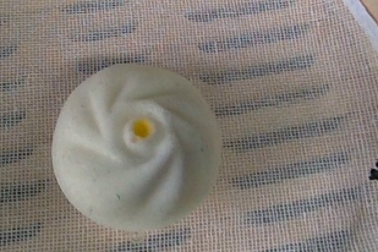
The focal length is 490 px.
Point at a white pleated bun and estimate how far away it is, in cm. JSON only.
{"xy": [136, 147], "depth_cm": 14.4}
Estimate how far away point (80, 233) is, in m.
0.165
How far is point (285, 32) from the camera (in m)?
0.201
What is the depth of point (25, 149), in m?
0.175
